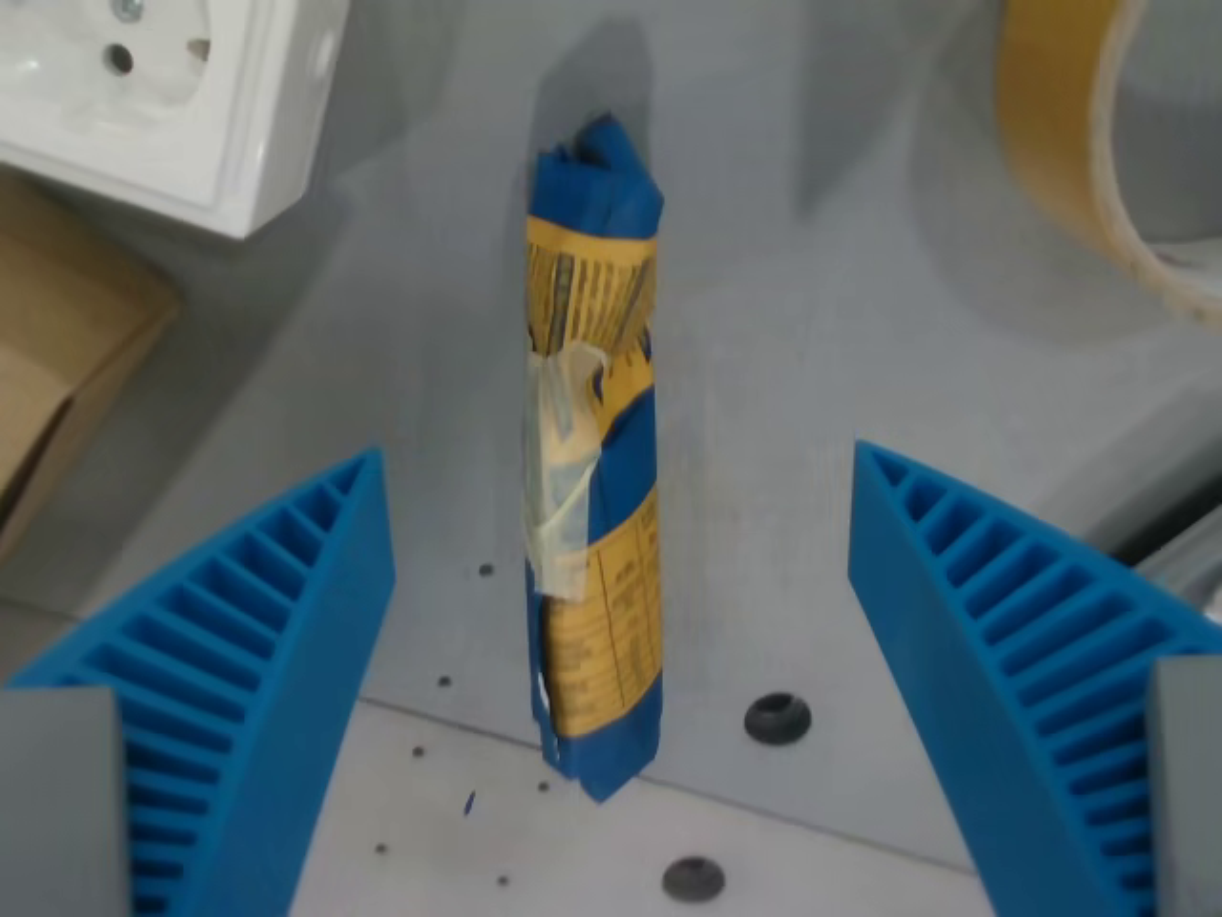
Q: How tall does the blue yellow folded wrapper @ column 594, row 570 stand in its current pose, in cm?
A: 3.8 cm
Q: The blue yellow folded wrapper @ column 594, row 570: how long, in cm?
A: 15.3 cm
